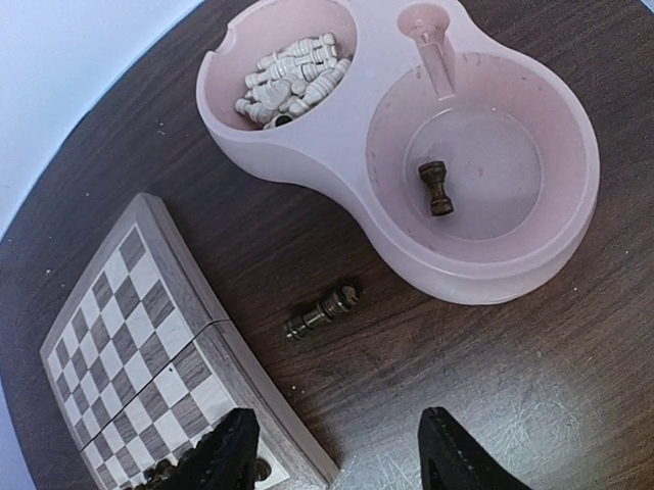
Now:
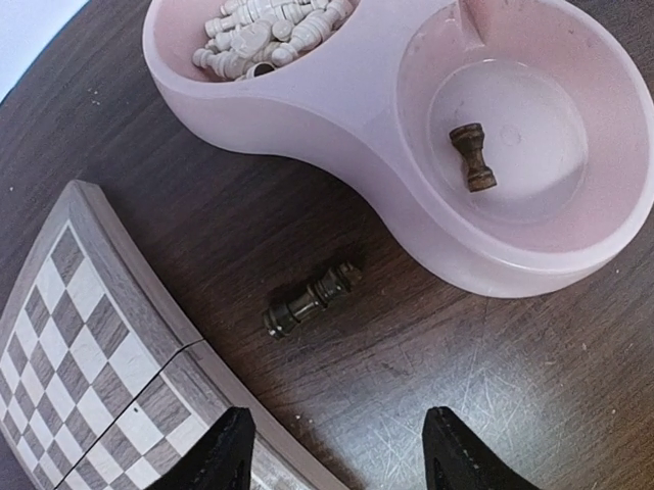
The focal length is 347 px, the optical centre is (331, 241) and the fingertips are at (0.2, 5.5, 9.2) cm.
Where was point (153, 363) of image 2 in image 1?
[189, 333]
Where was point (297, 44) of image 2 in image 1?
[308, 100]
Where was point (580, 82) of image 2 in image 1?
[536, 119]
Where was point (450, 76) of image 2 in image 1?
[427, 120]
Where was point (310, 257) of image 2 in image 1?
[313, 261]
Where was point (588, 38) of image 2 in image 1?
[538, 83]
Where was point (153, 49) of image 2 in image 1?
[204, 100]
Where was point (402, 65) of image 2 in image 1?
[373, 120]
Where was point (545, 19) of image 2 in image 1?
[501, 70]
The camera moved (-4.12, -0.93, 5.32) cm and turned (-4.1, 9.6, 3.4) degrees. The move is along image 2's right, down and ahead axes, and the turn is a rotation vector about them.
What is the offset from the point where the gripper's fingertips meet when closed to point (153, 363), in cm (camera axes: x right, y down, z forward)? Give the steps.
Same point in image 1: (189, 333)
Lens distortion: too large to triangulate
Estimated depth: about 16.8 cm
Right of the camera: about -9.9 cm
Down from the camera: about 6.8 cm
From the fingertips = (right, down, depth) - fingertips = (-9.9, 6.8, 16.8) - (0.2, 5.5, 9.2) = (-10.1, 1.3, 7.6) cm
Between the fingers? no
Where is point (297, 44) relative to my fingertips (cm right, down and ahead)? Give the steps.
Same point in image 1: (308, 100)
Lens distortion: significant, but it mostly cancels in the depth
Without the rotation = (308, 100) rotated by (4.1, -9.6, -3.4) degrees = (237, 69)
Parallax in x = 237 - 297 = -60 px
Pixels from centre = 237 - 331 = -94 px
Depth = (focal length * move right - pixels from centre * move ahead) / parallax = (347 * (-4.12) - (-94) * 5.32) / (-60) = (-1429.64 - (-500.08)) / (-60) = -929.56 / (-60) = 15.5 cm
Right of the camera: about -1.7 cm
Down from the camera: about -10.0 cm
From the fingertips = (right, down, depth) - fingertips = (-1.7, -10.0, 15.5) - (0.2, 5.5, 9.2) = (-1.9, -15.5, 6.3) cm
Between the fingers? no
